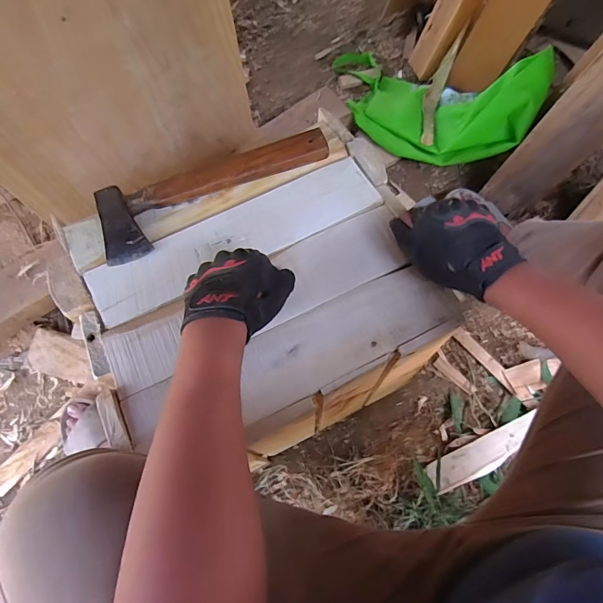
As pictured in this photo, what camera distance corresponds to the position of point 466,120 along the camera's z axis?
936 millimetres

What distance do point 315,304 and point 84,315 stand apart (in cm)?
28.4

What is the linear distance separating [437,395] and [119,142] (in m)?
0.763

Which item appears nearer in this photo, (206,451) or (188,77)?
(206,451)

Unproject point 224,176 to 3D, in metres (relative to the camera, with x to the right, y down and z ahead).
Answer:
(-0.103, -0.166, 0.536)

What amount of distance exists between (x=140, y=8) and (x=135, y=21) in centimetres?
1.8

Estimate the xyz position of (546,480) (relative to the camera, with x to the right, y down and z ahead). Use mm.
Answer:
(253, 184, 414)

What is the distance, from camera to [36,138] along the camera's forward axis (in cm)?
59.5

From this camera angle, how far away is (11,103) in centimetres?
54.0

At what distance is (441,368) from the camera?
0.844 meters

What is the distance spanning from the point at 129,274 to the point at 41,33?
0.321 metres

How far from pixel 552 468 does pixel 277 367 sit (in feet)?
1.000

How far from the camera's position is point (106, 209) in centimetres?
52.6

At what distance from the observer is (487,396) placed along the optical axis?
2.678 ft

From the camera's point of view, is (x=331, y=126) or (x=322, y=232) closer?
(x=322, y=232)

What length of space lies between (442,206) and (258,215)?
23.4cm

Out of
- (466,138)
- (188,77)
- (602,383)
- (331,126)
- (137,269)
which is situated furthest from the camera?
(466,138)

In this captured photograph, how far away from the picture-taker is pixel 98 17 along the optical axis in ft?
1.743

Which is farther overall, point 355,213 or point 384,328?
point 355,213

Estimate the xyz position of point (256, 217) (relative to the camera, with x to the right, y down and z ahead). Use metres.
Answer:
(-0.061, -0.112, 0.539)

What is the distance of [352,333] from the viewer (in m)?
0.470

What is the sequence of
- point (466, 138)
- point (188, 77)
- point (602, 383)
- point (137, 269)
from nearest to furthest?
point (602, 383) → point (137, 269) → point (188, 77) → point (466, 138)

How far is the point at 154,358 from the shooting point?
0.467m
